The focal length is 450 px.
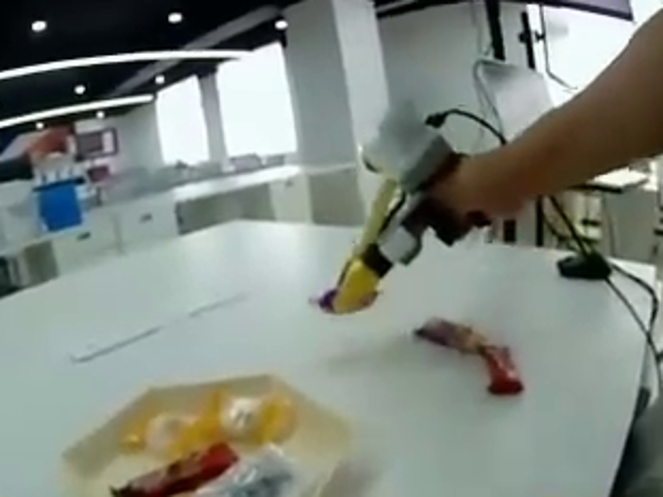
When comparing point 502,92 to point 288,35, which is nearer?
point 502,92

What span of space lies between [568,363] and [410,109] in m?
0.293

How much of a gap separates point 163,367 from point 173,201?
8.084 ft

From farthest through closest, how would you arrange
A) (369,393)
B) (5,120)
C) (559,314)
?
(5,120) > (559,314) > (369,393)

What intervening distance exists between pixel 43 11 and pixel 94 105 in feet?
7.853

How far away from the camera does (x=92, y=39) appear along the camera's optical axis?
4407 millimetres

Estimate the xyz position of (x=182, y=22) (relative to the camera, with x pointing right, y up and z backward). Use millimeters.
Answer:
(-1682, 2809, -4773)

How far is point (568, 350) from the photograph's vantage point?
43.3 cm

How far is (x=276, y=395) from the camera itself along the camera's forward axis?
0.357 metres

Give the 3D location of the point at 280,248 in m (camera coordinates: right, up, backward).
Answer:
(-0.114, 0.000, -1.011)

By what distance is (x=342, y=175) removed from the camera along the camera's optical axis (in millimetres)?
4412

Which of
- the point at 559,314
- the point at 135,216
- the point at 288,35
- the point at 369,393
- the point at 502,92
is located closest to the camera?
the point at 369,393

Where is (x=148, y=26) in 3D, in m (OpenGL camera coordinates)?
(-2.035, 2.712, -4.567)

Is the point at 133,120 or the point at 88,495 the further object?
the point at 133,120

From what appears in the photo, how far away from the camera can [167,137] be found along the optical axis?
18.658 feet

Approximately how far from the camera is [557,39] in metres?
3.628

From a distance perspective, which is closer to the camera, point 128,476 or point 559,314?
point 128,476

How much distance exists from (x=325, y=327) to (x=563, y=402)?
0.995 ft

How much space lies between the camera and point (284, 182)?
3.313m

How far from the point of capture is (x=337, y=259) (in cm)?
86.3

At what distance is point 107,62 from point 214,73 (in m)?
1.449

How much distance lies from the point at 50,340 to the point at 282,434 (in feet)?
1.575

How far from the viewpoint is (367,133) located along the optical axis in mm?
4591
